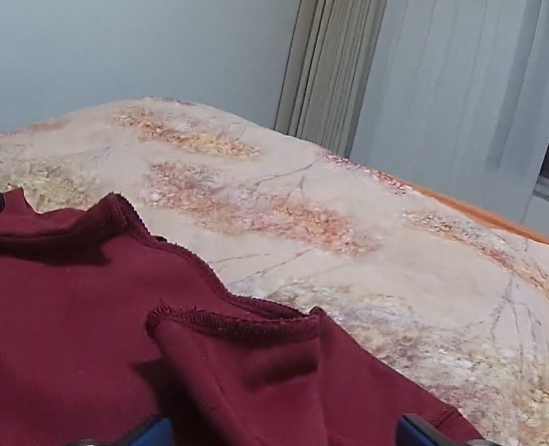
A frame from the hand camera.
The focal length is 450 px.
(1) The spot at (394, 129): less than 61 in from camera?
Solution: nope
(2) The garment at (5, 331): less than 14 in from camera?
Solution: yep
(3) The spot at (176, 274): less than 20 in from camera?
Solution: yep
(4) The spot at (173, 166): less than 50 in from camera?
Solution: yep
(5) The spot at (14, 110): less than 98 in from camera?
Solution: yep
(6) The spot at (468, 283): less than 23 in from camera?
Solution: yep
